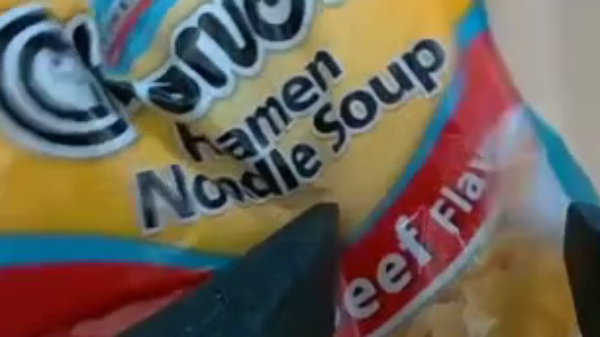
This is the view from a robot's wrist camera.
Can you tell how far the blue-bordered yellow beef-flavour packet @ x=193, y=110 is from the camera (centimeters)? Maybe 10.8 centimeters.
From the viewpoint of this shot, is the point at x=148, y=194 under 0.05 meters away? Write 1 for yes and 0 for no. 0
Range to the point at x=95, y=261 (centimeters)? 10.3 centimeters from the camera.
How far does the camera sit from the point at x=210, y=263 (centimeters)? The point at x=210, y=263 sits about 10.7 centimeters away.
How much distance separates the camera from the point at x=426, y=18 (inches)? It's 4.5 inches away.
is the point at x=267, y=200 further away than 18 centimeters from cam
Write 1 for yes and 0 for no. 0
